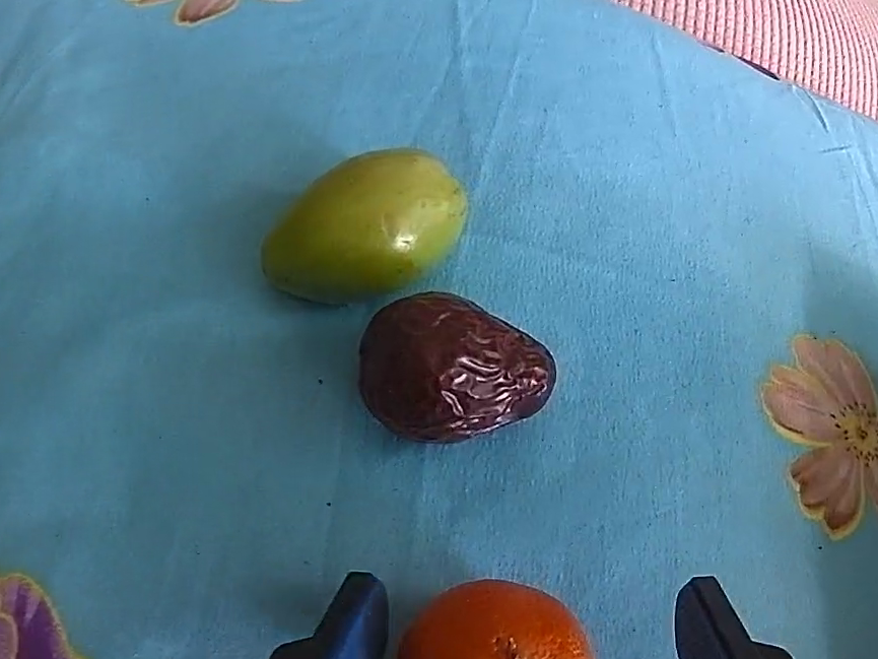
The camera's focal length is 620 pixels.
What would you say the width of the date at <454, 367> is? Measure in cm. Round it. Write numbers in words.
Four centimetres
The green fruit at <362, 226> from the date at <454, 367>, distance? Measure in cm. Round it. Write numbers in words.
Four centimetres
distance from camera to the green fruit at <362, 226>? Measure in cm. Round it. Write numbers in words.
Fourteen centimetres
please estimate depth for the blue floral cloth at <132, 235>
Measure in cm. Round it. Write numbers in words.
Fourteen centimetres
